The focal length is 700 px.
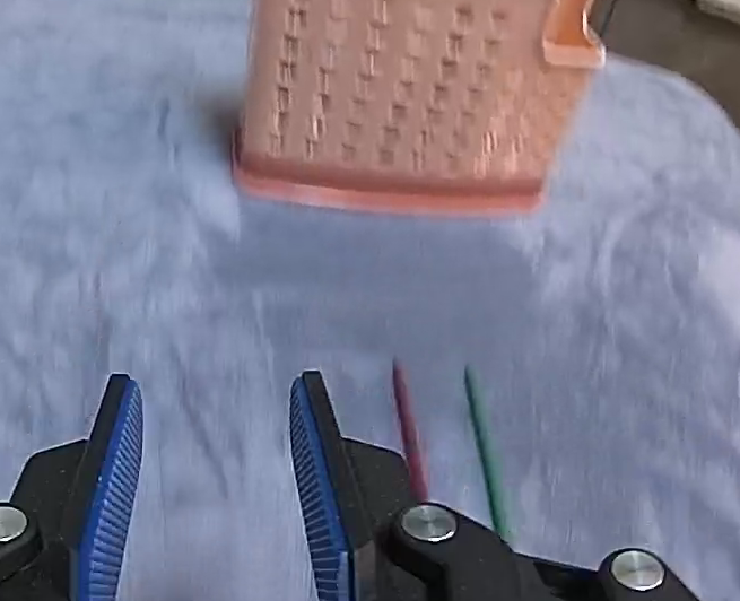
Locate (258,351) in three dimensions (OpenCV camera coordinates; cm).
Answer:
(-4.8, 2.2, 29.8)

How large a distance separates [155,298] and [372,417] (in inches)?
4.30

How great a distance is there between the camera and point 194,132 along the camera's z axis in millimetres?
383

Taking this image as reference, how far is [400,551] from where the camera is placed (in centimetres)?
8.1

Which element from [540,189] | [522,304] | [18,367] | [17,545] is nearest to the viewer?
[17,545]

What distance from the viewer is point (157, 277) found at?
0.31 meters

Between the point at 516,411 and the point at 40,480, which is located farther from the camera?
the point at 516,411

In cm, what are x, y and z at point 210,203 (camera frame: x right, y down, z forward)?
(-8.2, -5.0, 34.9)

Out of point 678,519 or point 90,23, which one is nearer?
point 678,519

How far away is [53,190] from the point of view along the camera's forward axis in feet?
1.07

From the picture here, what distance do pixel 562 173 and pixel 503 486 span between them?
23.6 cm

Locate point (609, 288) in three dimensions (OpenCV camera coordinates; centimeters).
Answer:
(13.7, -0.4, 38.0)

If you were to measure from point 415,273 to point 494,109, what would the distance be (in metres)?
0.09

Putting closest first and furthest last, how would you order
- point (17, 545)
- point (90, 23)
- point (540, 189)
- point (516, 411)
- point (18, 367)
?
point (17, 545) → point (18, 367) → point (516, 411) → point (540, 189) → point (90, 23)

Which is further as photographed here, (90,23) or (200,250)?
(90,23)

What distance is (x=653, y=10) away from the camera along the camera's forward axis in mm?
835

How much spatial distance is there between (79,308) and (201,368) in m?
0.06

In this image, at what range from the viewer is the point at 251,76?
1.054 ft

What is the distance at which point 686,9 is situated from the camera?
32.98 inches

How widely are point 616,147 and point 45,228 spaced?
39.4cm

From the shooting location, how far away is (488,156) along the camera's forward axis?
0.37m

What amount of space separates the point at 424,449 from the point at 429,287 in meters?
0.09

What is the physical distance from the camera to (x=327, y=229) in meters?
0.36
